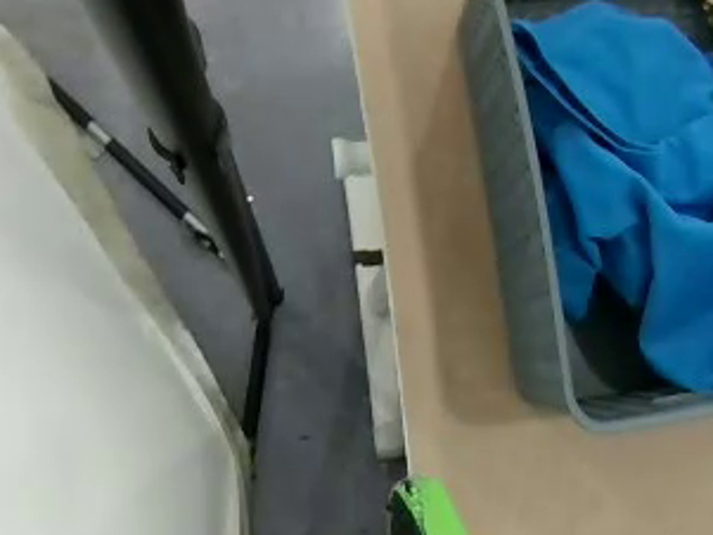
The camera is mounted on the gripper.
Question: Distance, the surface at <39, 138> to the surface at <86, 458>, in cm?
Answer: 88 cm

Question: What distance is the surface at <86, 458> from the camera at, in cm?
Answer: 66 cm

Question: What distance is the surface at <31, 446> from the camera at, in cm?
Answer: 57 cm

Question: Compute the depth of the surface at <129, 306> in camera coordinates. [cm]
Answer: 126 cm

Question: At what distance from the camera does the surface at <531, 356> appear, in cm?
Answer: 51 cm

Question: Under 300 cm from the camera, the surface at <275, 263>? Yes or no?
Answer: yes

